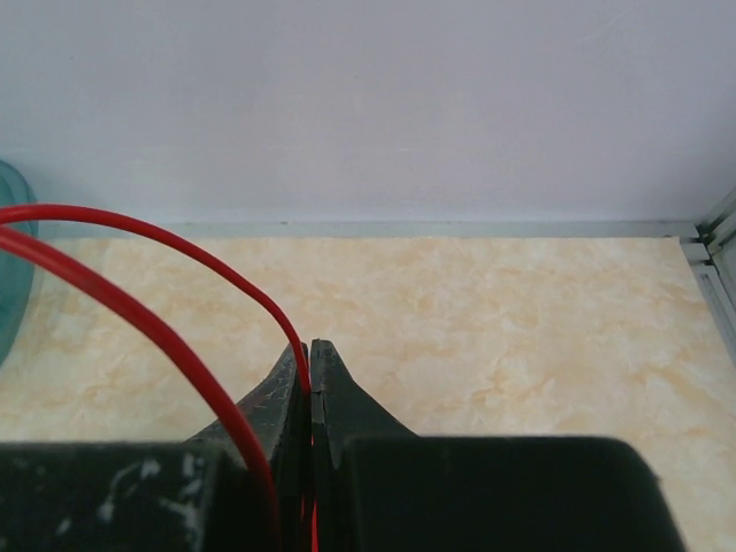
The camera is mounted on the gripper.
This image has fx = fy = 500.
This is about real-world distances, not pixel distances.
Going straight from the spot at pixel (13, 100) to the spot at pixel (518, 127) covers 0.453 meters.
Going straight from the spot at pixel (266, 347) to the spot at pixel (550, 291) covers 0.289 meters.
Going straight from the spot at pixel (451, 119) to the spot at pixel (485, 335) covers 0.204 meters.
The camera is separated from the spot at pixel (266, 347) by 0.465 meters.
The spot at pixel (550, 291) appears at a camera distance of 0.517 meters.
The distance between the lens and the spot at pixel (13, 100) is 0.411 meters.
The z-distance from the camera to the spot at pixel (518, 127) is 0.468 meters.
The depth at the spot at pixel (451, 119) is 0.456 meters.
